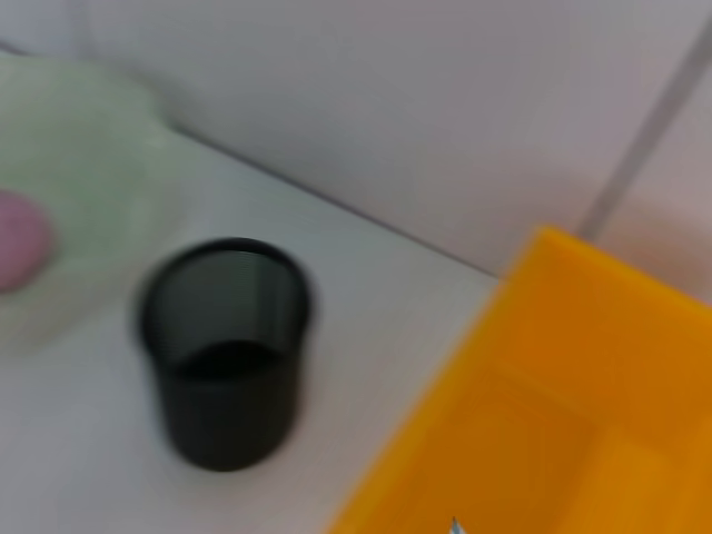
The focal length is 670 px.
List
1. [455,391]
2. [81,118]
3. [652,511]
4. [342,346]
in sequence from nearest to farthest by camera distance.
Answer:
1. [455,391]
2. [652,511]
3. [342,346]
4. [81,118]

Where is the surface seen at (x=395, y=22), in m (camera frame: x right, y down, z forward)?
(0.018, -0.143, 0.393)

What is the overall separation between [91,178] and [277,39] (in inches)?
6.56

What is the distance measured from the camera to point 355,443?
1.273 feet

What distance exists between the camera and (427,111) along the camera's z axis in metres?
0.419

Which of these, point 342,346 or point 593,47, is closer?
point 593,47

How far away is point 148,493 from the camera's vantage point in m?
0.360

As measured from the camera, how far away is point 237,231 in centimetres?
47.7

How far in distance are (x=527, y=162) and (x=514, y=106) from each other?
0.038 m

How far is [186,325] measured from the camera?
0.365 m

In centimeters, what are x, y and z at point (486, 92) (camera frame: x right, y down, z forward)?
(7.1, -10.2, 39.1)

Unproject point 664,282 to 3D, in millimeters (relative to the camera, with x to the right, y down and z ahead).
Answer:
(186, 8, 420)

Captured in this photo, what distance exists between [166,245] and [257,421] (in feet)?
0.586

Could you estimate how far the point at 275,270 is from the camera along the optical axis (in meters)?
0.345

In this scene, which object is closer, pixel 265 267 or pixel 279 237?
pixel 265 267

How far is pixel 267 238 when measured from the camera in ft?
1.561

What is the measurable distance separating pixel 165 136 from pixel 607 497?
0.363m

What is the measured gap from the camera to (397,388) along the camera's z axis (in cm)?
41.3

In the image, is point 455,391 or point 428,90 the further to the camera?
point 428,90

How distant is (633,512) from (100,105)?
17.17 inches

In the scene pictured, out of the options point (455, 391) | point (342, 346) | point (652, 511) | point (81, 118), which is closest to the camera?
point (455, 391)

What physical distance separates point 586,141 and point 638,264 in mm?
90

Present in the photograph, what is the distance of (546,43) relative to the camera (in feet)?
1.168
